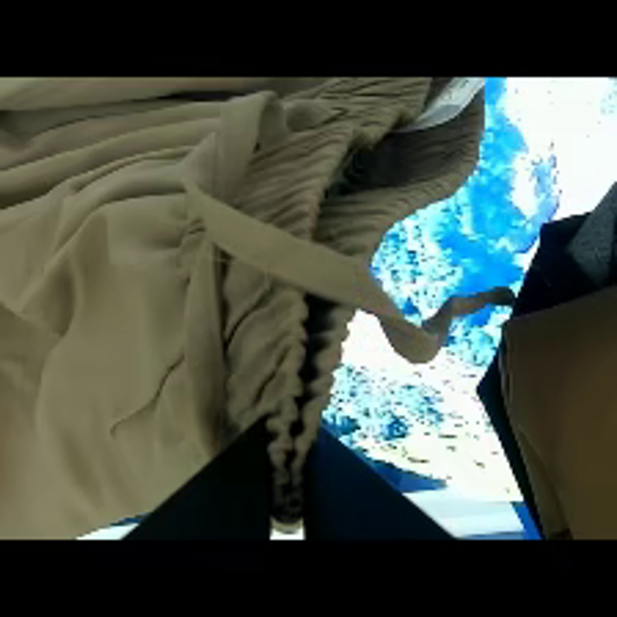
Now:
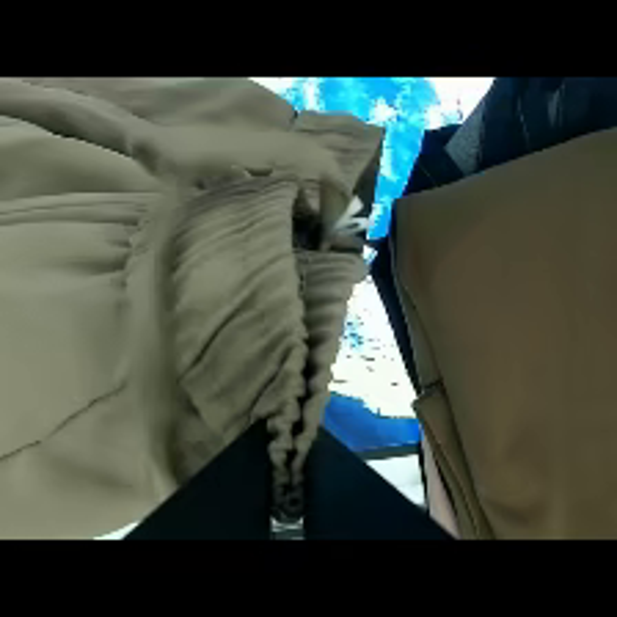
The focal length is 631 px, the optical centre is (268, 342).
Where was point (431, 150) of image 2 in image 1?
[550, 248]
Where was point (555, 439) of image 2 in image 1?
out of view
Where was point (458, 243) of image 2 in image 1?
[587, 376]
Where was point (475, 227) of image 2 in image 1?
[609, 356]
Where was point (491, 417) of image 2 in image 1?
out of view
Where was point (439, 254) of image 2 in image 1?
[562, 389]
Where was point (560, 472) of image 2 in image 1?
out of view
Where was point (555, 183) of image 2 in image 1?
out of view
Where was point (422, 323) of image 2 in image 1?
[543, 469]
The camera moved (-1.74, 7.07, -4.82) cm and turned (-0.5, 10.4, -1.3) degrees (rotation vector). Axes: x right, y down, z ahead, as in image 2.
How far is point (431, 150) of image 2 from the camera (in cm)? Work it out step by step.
Same point in image 1: (550, 248)
Lens distortion: small
Corrected for the turn = (550, 248) rotated by (0.5, -10.4, 1.3) degrees = (424, 253)
Shift in y = 253 - 150 = 103 px
Pixels from centre = 253 - 342 = -89 px
Depth = (focal length * move down - pixels from centre * move ahead) / shift = (631 * 7.07 - (-89) * (-4.82)) / 103 = (4461.17 - 428.98) / 103 = 4032.19 / 103 = 39.1 cm
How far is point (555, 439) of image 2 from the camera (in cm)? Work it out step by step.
Same point in image 1: out of view, so can't triangulate
Estimated depth: about 37.0 cm
